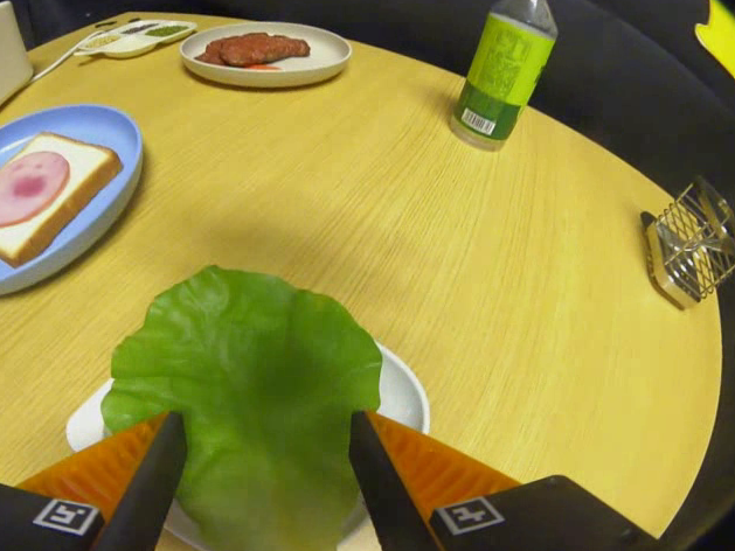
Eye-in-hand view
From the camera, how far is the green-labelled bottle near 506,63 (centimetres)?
about 26.5 centimetres
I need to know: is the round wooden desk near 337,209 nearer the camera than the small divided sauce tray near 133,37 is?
yes
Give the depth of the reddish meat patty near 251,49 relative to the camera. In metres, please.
about 0.360 metres
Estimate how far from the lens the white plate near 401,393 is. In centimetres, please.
about 18.8 centimetres
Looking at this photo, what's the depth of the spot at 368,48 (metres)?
about 0.474 metres
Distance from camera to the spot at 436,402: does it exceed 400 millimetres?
no
